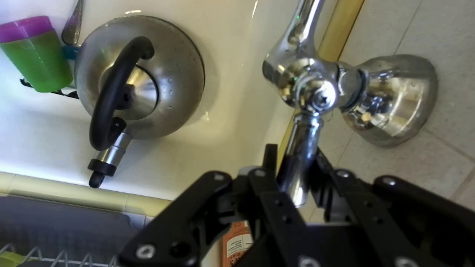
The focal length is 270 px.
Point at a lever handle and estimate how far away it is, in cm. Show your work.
Pixel: (108, 125)
Edges: (97, 149), (141, 36)
Span in pixels = √((141 - 97)² + (149 - 36)²) = 121 px
True span ≈ 13.4 cm
Distance from the camera = focal length · true span / span in pixels = 270 · 13.4 / 121 = 29.9 cm
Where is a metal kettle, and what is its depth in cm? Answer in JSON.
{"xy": [149, 79], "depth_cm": 34.7}
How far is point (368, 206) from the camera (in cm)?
9.6
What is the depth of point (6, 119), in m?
0.438
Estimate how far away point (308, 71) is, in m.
0.139
